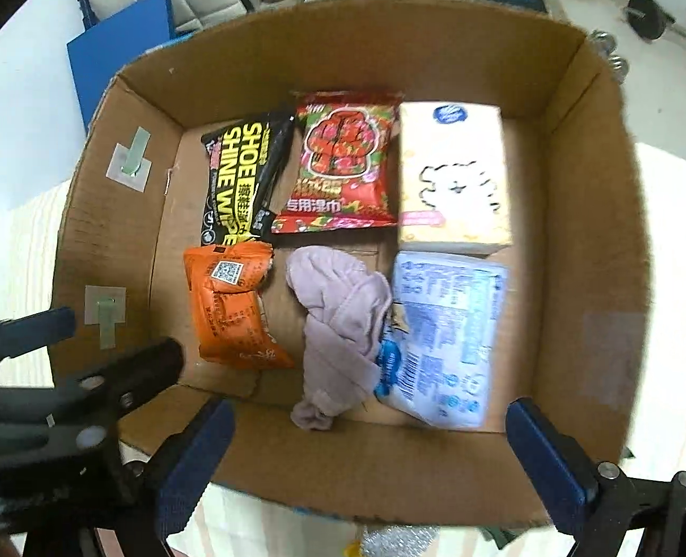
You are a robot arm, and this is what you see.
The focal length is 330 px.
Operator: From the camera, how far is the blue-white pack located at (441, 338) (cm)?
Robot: 17.0
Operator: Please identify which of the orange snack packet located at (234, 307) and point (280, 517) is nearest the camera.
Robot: orange snack packet located at (234, 307)
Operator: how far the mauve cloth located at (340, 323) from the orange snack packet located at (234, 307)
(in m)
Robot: 0.068
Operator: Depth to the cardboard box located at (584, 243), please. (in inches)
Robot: 5.7
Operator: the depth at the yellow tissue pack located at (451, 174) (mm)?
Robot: 173
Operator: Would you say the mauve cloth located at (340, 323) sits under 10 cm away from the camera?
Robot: no
